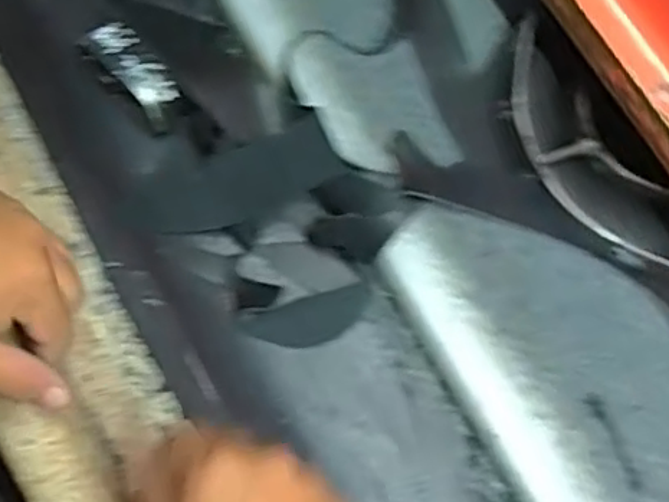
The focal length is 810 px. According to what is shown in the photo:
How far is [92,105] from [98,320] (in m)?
0.128

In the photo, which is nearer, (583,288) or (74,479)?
(74,479)

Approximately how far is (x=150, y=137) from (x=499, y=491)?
0.290m

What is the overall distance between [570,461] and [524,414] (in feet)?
0.110

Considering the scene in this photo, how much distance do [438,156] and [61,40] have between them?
0.239m

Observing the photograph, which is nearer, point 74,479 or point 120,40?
point 74,479

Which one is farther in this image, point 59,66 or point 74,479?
point 59,66

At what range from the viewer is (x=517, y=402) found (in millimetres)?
470

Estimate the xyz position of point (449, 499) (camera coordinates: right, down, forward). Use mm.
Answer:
(65, 142, 488)

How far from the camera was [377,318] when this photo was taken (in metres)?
0.497

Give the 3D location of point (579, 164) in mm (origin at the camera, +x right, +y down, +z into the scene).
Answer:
(140, -51, 484)

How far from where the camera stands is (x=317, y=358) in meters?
0.487

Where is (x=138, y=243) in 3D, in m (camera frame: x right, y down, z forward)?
(-0.116, -0.004, 0.473)

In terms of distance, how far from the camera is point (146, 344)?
457 mm

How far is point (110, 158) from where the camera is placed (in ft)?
1.537

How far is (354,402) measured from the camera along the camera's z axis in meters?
0.487

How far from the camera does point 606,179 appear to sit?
1.586 feet

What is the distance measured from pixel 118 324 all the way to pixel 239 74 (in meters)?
0.166

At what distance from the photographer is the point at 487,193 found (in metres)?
0.473

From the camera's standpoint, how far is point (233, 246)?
1.608ft

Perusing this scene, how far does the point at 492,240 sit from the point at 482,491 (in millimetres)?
145
